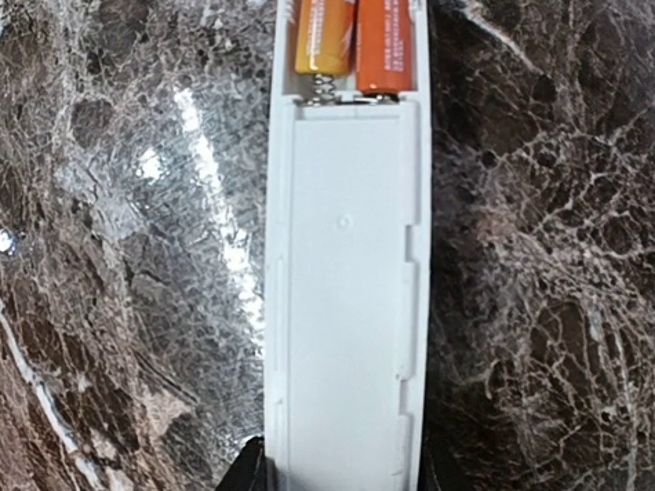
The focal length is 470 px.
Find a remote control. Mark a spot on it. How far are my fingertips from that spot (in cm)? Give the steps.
Where the fingertips would meet: pixel (344, 458), depth: about 9.4 cm
Remote control: pixel (345, 301), depth: about 7.9 cm
Ahead = object depth - fingertip depth = 7.9 - 9.4 = -1.5 cm
Right of the fingertips: about 0.0 cm
Down from the fingertips: about -3.8 cm
Straight-line distance = sqrt(ahead^2 + right^2 + down^2) = sqrt((-1.5)^2 + 0.0^2 + (-3.8)^2) = 4.1 cm
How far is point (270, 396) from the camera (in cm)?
8.2
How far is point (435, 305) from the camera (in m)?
0.099
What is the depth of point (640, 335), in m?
0.087
